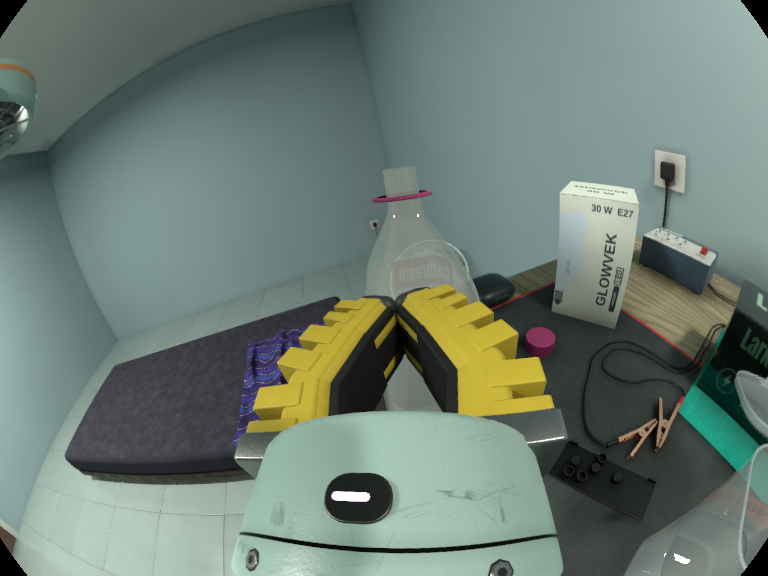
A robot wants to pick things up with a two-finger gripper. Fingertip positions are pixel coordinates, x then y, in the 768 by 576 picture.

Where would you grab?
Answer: [[556, 442], [590, 505]]

